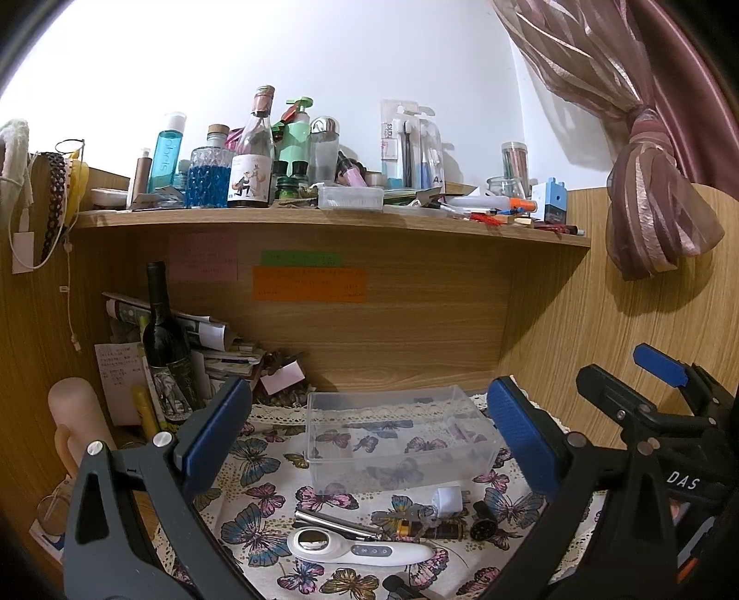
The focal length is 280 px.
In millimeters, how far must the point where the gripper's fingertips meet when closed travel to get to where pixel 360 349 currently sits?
417

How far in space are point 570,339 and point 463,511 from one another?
1.050ft

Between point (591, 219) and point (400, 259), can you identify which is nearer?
point (591, 219)

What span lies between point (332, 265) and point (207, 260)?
235 millimetres

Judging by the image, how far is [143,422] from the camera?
31.4 cm

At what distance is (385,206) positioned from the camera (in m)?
0.29

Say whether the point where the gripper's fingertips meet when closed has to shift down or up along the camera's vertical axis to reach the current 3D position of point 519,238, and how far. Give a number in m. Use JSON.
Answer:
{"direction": "up", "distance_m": 0.110}

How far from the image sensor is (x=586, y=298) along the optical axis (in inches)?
13.99

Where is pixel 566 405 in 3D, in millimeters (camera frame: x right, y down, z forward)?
(339, 185, 378)

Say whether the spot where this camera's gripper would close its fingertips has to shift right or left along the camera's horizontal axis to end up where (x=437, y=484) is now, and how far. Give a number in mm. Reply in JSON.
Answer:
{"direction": "right", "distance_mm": 94}

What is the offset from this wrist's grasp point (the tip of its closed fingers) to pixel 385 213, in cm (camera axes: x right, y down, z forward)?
(1.7, -12.2, 15.3)

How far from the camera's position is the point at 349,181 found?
387 millimetres

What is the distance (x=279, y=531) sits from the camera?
226 mm

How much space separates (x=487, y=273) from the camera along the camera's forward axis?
21.87 inches

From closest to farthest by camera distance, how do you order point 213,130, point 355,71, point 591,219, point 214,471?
point 214,471 < point 213,130 < point 591,219 < point 355,71

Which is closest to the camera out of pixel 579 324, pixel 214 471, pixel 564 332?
pixel 214 471

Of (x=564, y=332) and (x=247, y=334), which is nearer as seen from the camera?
(x=564, y=332)

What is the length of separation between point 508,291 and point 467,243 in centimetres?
15.1

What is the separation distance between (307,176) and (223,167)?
120 millimetres

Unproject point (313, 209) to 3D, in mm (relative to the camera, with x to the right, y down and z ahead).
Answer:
(-55, -88, 269)

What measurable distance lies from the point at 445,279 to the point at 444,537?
445 mm

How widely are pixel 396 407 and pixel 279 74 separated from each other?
69.6 centimetres

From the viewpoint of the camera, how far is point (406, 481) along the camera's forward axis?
31.0cm

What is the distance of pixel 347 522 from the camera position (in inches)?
10.08

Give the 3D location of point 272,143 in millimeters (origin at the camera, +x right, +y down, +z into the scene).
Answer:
(-120, -190, 299)

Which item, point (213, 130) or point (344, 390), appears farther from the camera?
point (344, 390)

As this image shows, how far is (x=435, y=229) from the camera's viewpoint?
0.974 ft
